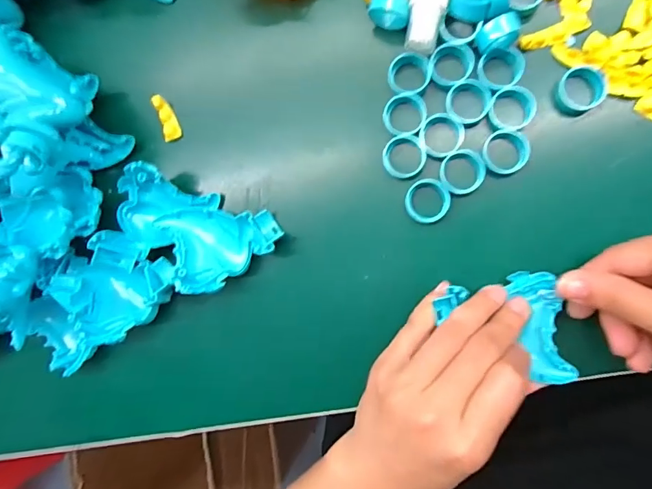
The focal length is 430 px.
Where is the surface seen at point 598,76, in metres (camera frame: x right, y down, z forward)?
(0.158, -0.097, 0.225)

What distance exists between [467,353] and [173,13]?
291 millimetres

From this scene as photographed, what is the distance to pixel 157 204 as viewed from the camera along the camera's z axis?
0.29 metres

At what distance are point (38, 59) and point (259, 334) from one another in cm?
23.1

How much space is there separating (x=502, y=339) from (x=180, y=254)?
0.19 m

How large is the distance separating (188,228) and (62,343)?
0.12 m

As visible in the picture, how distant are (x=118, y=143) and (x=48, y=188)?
0.05 meters

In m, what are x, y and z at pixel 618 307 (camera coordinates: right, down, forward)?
(0.144, 0.030, 0.200)

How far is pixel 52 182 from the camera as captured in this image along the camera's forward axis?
28.1 centimetres

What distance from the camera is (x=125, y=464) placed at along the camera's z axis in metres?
0.82

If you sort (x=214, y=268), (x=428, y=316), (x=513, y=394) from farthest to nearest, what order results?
(x=214, y=268), (x=428, y=316), (x=513, y=394)

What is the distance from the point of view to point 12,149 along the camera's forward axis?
0.850 feet

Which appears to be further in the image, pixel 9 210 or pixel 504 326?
pixel 9 210

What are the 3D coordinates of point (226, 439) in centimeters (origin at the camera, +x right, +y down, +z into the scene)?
(-14.7, 29.3, 70.2)

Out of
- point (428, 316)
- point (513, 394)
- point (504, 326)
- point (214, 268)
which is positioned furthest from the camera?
point (214, 268)

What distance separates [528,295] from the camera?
241mm

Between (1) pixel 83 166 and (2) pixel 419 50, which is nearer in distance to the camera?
(2) pixel 419 50

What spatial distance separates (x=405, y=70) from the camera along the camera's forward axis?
0.864 feet

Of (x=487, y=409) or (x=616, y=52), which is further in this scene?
(x=616, y=52)

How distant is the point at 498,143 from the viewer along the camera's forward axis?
25.2 centimetres

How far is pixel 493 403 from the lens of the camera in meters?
0.20

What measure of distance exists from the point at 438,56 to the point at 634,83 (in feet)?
0.37

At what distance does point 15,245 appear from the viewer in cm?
29.3
